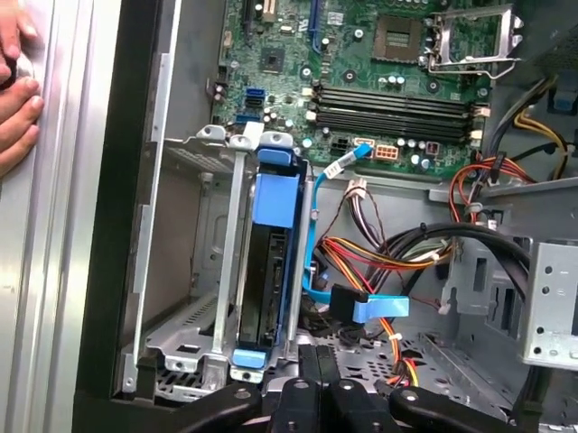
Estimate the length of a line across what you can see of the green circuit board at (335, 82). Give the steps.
Real size ≈ 24.2 cm
Edges: (219, 76), (489, 91)
Apparent size = √((489 − 219)² + (91 − 76)²) = 270 px
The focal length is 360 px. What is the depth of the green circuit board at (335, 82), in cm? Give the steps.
Distance = focal length × real size / apparent size = 360 × 24.2 / 270 = 32.3 cm
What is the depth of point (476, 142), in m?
0.317
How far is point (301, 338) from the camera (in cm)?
26.4
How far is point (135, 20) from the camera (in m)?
0.172
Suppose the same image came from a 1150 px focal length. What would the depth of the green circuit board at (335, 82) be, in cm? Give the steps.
Distance = focal length × real size / apparent size = 1150 × 24.2 / 270 = 103.1 cm
